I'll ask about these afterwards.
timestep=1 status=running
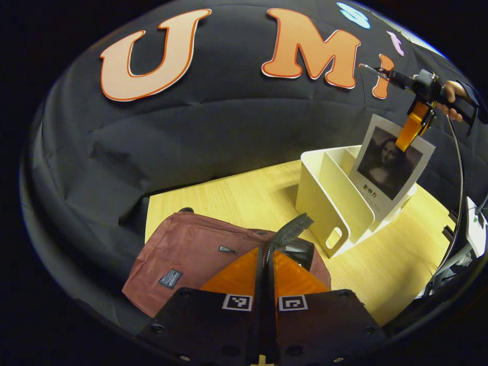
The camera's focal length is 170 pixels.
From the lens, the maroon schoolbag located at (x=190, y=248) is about 30.0 centimetres away.
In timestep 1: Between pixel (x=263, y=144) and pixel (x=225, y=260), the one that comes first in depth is pixel (x=225, y=260).
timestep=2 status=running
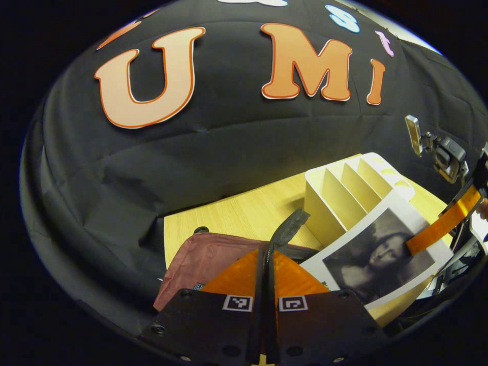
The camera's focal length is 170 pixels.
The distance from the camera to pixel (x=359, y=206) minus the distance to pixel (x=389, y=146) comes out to -50.3 centimetres.
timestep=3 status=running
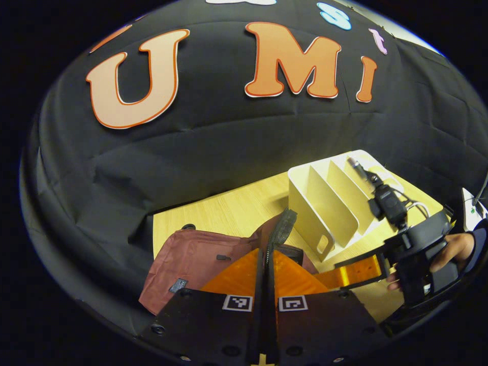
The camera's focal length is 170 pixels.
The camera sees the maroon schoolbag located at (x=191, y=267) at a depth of 31.9 centimetres.
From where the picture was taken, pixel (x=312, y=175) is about 45.5 centimetres away.
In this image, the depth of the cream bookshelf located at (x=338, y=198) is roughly 36.3 centimetres.
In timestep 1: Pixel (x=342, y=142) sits 64.6 centimetres from the camera.
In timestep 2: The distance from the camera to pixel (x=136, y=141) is 37.1 centimetres.
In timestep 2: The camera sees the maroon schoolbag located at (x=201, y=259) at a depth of 33.9 centimetres.
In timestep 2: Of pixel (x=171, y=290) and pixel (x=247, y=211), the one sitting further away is pixel (x=247, y=211).
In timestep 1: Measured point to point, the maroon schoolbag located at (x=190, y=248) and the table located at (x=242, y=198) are 28.3 centimetres apart.
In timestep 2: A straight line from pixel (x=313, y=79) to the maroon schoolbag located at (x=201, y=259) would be 64.9 centimetres long.
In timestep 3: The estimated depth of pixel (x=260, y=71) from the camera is 34.2 centimetres.
